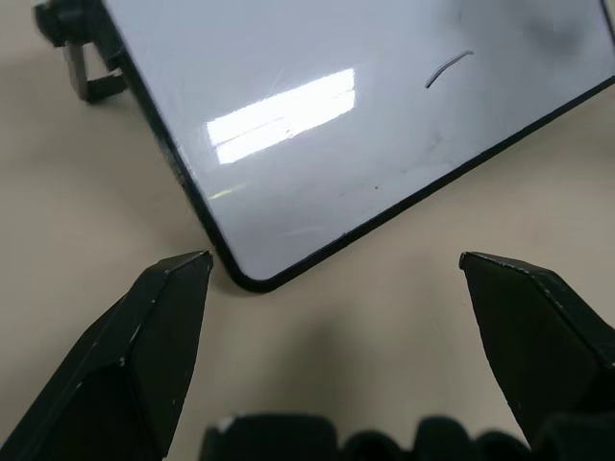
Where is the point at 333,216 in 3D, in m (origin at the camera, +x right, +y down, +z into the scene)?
(0.011, -0.006, 0.153)

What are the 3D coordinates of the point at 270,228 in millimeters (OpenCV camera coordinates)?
(-14, -2, 143)

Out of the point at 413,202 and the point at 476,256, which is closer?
the point at 476,256

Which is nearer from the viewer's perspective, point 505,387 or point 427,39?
point 505,387

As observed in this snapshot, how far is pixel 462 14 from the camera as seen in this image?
7.27 inches

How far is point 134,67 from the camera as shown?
127 millimetres

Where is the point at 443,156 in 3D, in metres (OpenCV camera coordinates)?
(0.064, -0.036, 0.176)

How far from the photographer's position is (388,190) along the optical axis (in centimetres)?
16.3

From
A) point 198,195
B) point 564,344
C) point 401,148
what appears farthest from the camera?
point 401,148

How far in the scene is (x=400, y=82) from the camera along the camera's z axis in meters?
0.17

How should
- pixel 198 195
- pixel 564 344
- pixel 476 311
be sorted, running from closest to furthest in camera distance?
pixel 564 344, pixel 476 311, pixel 198 195

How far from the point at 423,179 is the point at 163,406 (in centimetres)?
14.1

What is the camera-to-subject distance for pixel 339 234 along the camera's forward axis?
0.15 metres

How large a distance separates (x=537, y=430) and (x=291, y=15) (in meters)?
0.15

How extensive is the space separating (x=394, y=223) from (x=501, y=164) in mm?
75

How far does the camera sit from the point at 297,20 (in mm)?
150

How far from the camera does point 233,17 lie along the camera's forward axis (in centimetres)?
14.0

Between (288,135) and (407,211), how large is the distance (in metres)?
0.07

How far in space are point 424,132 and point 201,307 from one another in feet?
0.42

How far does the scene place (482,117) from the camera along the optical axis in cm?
18.7

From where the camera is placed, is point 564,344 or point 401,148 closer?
point 564,344

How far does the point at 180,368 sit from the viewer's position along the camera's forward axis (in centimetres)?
7.7

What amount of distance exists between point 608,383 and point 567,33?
239 mm
